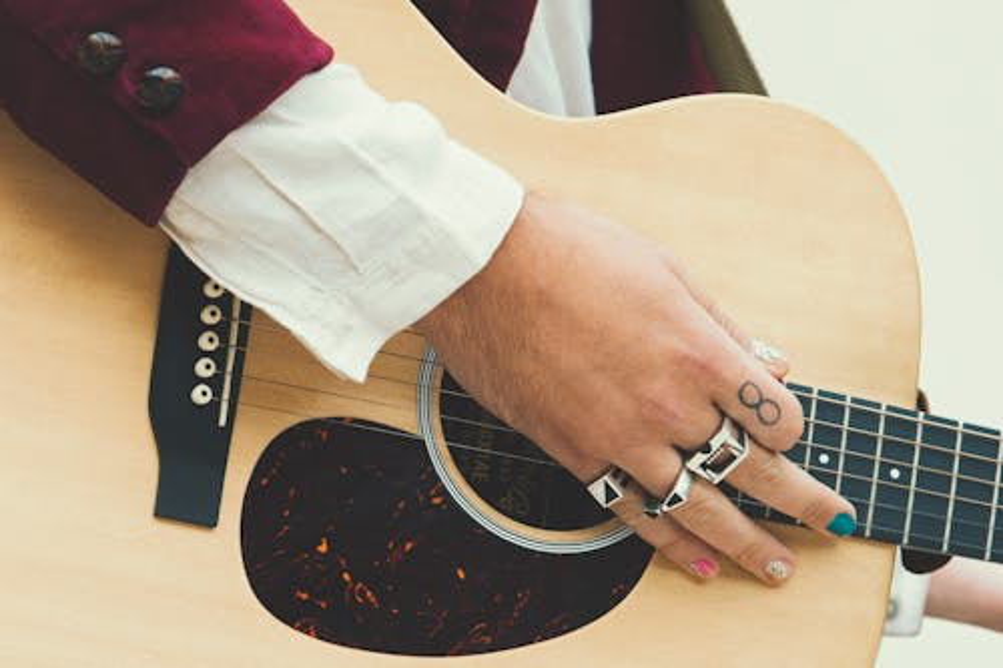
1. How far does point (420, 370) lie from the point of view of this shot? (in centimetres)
73 cm.
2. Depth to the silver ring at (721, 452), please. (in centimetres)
72 cm.
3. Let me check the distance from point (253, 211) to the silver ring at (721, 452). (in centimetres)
20 cm.
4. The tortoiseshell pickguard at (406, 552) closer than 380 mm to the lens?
No.
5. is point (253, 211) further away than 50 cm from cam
Yes.
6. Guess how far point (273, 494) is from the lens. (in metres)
0.72 m.
